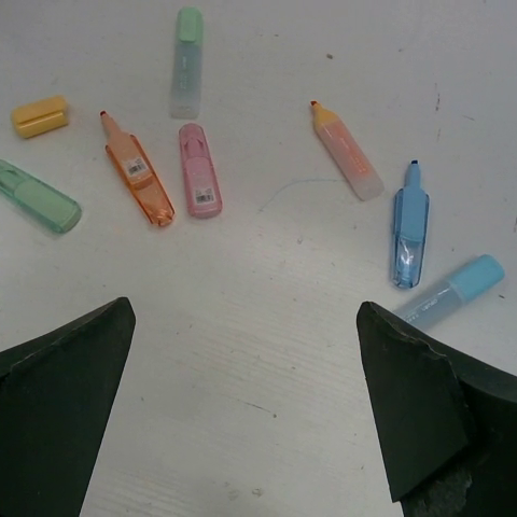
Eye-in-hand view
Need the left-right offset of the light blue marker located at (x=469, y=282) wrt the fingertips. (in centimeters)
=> right by 16.1 cm
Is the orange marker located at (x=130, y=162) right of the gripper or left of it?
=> left
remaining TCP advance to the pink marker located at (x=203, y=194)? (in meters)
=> ~0.166 m
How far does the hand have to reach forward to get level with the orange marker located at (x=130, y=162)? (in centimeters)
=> ~18.9 cm
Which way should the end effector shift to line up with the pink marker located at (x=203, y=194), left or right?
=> left
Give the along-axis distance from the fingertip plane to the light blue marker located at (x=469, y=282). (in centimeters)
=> ~10.8 cm
